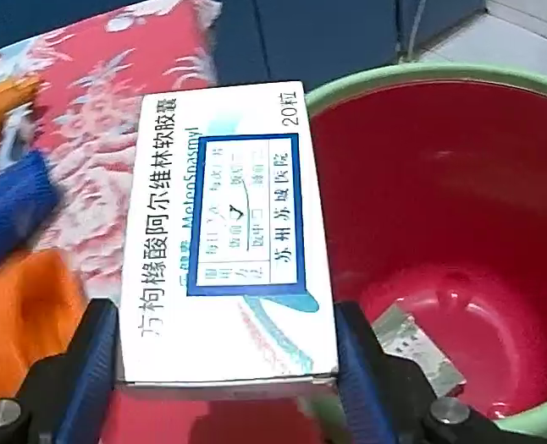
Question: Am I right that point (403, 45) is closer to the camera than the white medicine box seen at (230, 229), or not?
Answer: no

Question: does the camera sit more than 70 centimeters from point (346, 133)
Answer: no

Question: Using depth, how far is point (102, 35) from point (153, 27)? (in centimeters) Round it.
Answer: Approximately 5 centimeters.

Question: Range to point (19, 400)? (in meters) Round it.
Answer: 0.08 meters.

